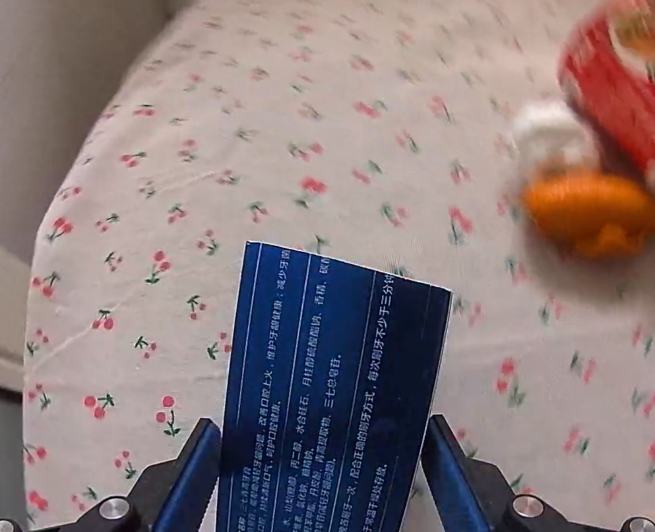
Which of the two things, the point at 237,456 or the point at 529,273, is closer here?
the point at 237,456

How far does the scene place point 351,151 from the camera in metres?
0.217

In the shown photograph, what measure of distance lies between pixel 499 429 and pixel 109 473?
0.583 feet

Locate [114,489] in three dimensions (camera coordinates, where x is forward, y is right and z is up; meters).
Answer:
(0.155, -0.100, -0.101)

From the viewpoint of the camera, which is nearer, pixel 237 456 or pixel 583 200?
pixel 237 456

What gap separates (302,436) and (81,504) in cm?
14.0

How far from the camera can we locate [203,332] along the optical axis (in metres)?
0.184

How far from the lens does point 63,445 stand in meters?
0.161

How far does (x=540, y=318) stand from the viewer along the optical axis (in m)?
0.168

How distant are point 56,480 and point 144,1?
2.287 ft

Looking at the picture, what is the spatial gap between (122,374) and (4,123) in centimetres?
31.5

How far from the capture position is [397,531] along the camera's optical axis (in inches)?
3.73

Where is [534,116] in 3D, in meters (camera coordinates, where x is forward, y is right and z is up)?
(0.181, 0.102, 0.078)

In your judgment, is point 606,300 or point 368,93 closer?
point 606,300

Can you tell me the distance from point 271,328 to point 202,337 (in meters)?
0.091

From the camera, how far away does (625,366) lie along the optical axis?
0.152 meters

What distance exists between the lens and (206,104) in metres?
0.254

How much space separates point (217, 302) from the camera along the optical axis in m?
0.190

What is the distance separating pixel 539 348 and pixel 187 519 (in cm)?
15.3

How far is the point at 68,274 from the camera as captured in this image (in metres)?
0.200

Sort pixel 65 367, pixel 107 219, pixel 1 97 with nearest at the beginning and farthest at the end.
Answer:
pixel 65 367
pixel 107 219
pixel 1 97

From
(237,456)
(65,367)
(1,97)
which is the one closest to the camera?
(237,456)

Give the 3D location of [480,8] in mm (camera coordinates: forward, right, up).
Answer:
(269, 120, 210)
